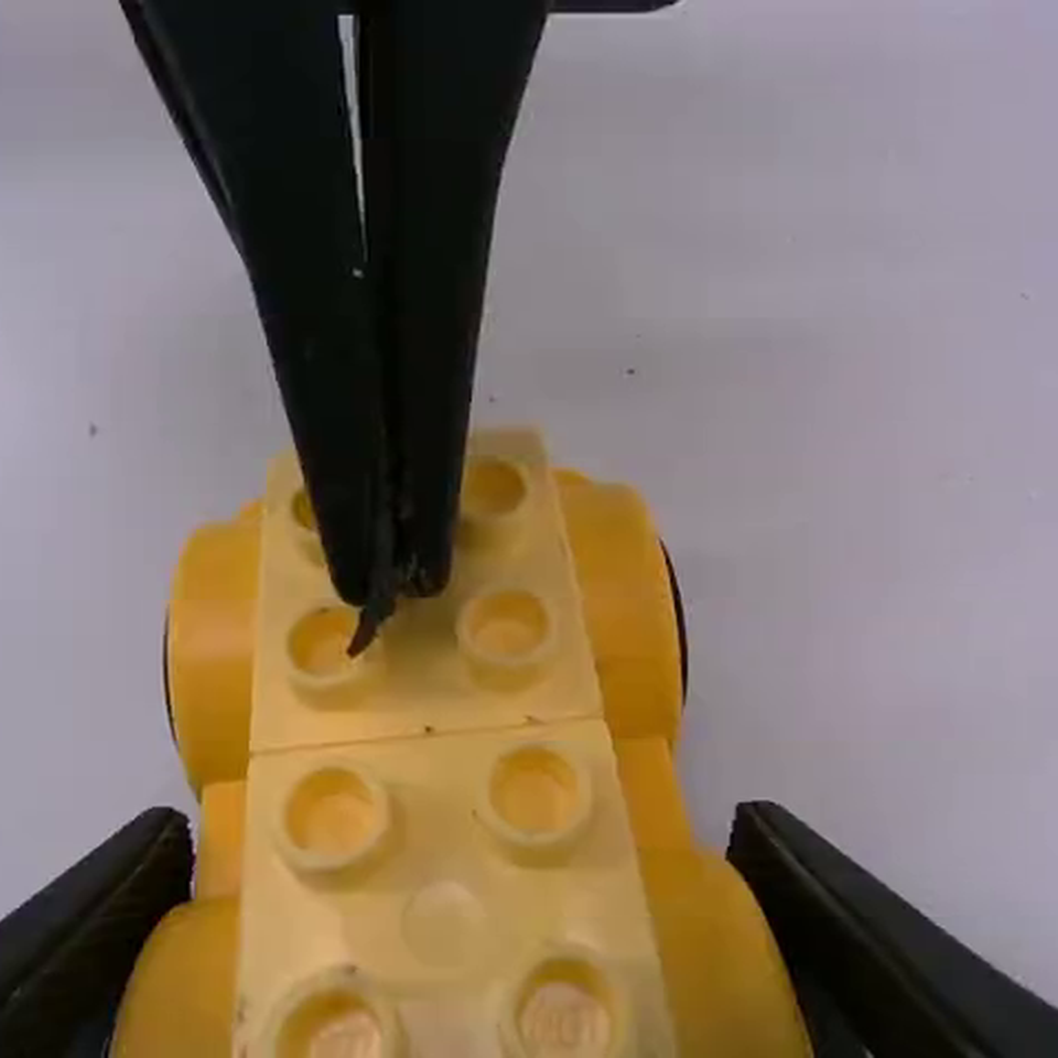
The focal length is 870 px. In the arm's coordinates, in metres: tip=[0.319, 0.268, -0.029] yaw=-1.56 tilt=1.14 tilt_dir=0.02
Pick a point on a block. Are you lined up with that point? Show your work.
Block: at (444, 904)
Where the gripper would land, going straight down: (469, 856)
Gap right in the image ≈ -0.001 m
Gap up in the image ≈ -0.013 m
Image right, in the arm's axes = (cos(yaw), sin(yaw)) = (cos(-1.56), sin(-1.56)) = (0.011, -1.000)
Image up, in the arm's axes = (-sin(yaw), cos(yaw)) = (1.000, 0.011)
Move = gap right * image right + gap up * image up = -0.001 * (0.011, -1.000) + (-0.013) * (1.000, 0.011) = (-0.013, 0.001) m
New position = tip + move = (0.319, 0.268) + (-0.013, 0.001) = (0.306, 0.269) m
Distance to move = sqrt((-0.013)^2 + 0.001^2) = 0.013 m
Lined up (within 0.02 m)? 0.013 < 0.02, so yes
